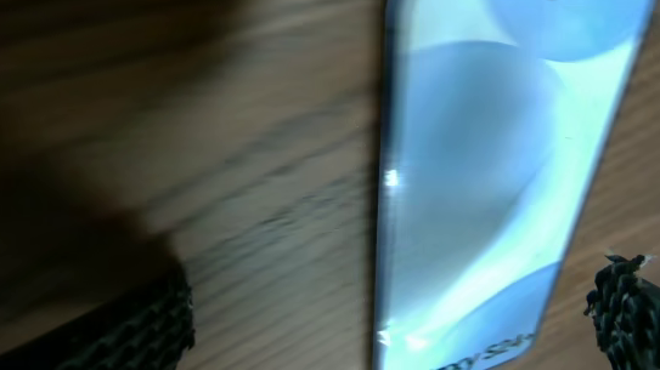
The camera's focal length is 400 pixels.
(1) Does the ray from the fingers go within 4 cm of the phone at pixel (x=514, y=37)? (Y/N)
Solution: N
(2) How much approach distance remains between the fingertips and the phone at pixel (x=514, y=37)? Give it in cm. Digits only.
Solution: 2.2
